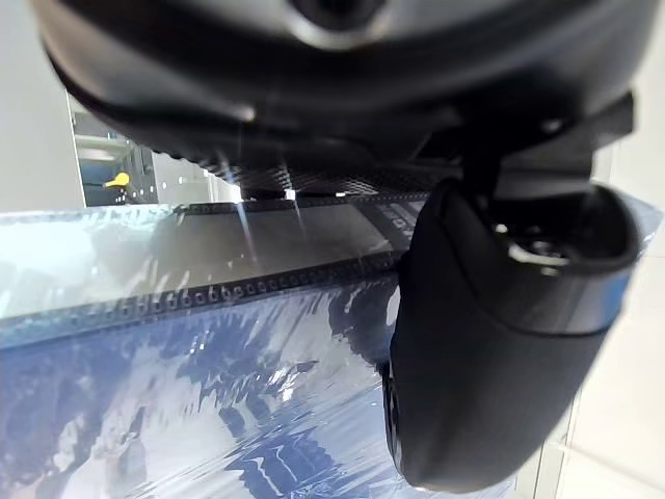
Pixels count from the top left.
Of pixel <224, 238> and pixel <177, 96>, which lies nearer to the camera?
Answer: Pixel <177, 96>.
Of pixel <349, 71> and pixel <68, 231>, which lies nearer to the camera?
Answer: Pixel <349, 71>.
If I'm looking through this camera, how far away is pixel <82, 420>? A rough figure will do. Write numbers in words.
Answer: Six centimetres.
